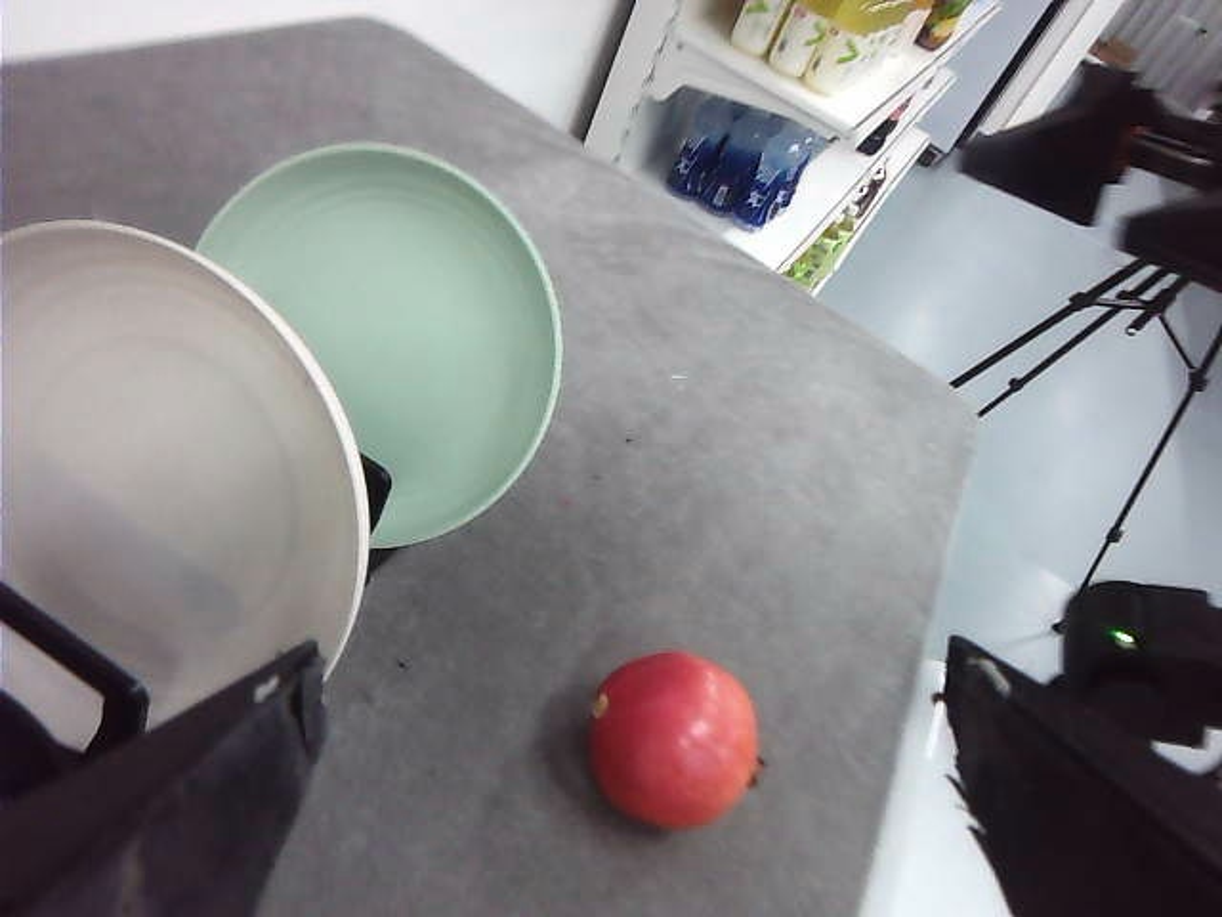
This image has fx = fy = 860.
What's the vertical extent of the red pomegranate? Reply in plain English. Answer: The red pomegranate rises 6.8 cm from the table.
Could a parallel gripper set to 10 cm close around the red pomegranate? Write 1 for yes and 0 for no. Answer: 1
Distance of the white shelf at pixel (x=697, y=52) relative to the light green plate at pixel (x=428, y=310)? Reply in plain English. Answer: Straight-line distance, the light green plate at pixel (x=428, y=310) to the white shelf at pixel (x=697, y=52): 126.6 cm.
